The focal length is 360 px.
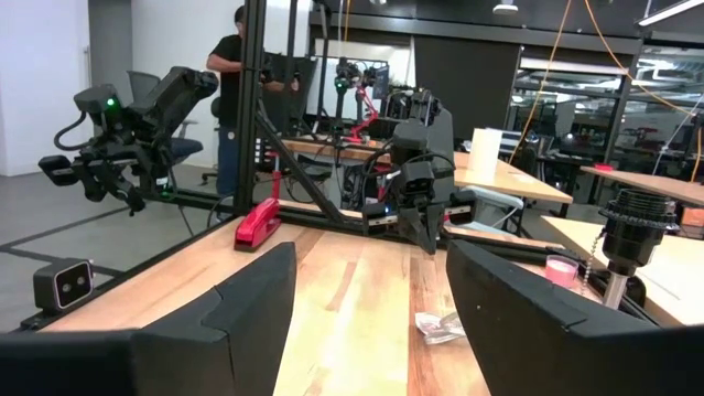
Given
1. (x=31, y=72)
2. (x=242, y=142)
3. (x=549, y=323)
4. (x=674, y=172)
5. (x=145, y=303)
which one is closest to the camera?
(x=549, y=323)

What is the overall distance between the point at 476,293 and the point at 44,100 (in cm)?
435.3

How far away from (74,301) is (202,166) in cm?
351.3

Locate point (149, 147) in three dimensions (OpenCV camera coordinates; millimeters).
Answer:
(-403, -101, 706)

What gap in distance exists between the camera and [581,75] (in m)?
3.60

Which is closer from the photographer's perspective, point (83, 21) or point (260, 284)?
point (260, 284)

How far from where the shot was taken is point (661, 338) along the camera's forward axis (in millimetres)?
45

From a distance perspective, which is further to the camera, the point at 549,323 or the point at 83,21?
the point at 83,21

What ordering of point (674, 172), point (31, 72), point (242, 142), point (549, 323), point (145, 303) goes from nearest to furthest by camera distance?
point (549, 323), point (145, 303), point (242, 142), point (31, 72), point (674, 172)

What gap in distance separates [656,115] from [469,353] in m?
4.41

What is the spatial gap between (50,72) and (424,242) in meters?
4.14

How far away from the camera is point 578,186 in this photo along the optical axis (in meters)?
3.57

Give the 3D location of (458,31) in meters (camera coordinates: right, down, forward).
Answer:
(1.049, -1.633, 3.510)

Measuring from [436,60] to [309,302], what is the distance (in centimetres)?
244.8

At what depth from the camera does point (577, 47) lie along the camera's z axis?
3525 millimetres

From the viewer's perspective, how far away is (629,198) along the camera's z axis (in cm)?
28.4

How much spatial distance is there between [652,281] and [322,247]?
0.65 meters

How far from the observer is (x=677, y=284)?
2.324ft

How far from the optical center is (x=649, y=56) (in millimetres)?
3521

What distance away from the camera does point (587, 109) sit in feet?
12.01

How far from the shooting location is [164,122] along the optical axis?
719 mm

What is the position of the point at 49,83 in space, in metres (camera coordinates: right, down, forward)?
(-2.804, -1.060, 3.260)
